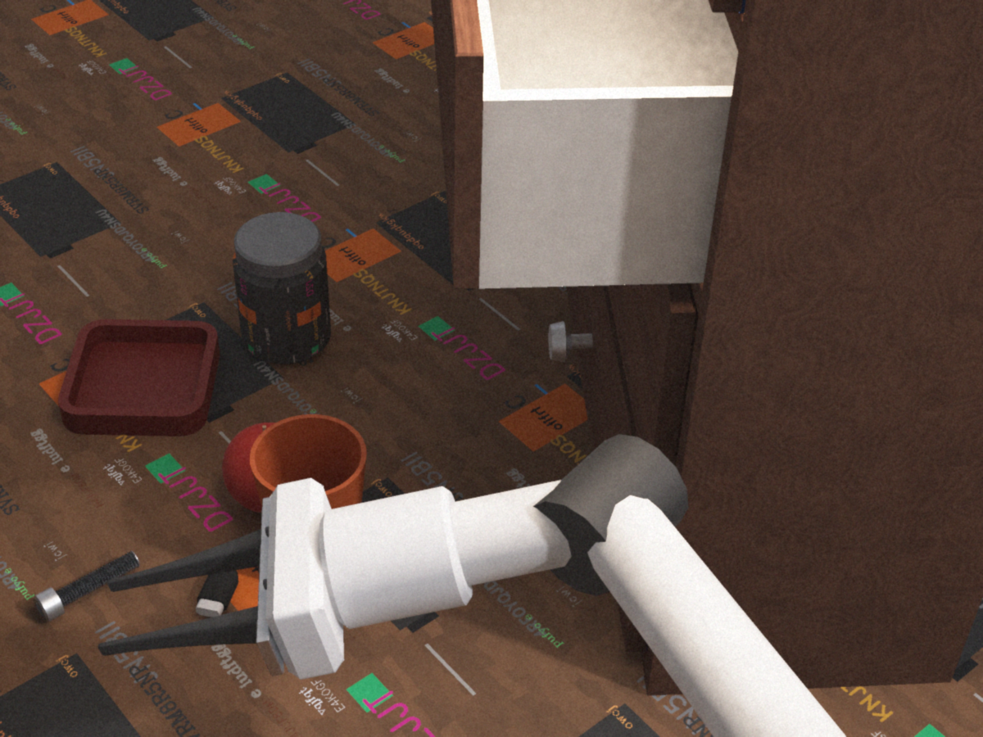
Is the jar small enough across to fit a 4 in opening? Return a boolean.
True
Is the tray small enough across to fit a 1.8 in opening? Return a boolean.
False
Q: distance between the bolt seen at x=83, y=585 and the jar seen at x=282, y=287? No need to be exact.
10 in.
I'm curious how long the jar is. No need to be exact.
4 in.
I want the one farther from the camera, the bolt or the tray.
The tray.
